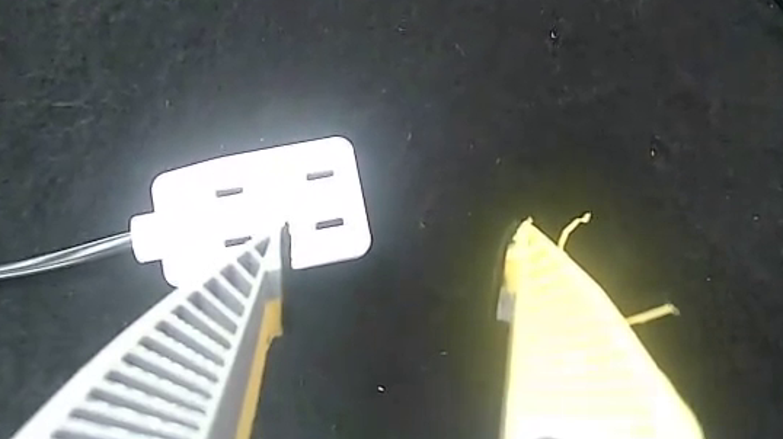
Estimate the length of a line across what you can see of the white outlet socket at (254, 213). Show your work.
True size ≈ 6.0 cm
Edge pixels: (130, 236), (362, 194)
Apparent size = sqrt((362 - 130)^2 + (236 - 194)^2) = 236 px
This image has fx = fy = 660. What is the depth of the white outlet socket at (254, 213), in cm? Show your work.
Distance = focal length * true size / apparent size = 660 * 6.0 / 236 = 16.8 cm
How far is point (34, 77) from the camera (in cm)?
18.2
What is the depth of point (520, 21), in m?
0.202
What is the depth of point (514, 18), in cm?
20.2
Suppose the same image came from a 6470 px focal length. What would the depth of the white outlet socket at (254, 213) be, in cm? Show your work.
Distance = focal length * true size / apparent size = 6470 * 6.0 / 236 = 164.5 cm
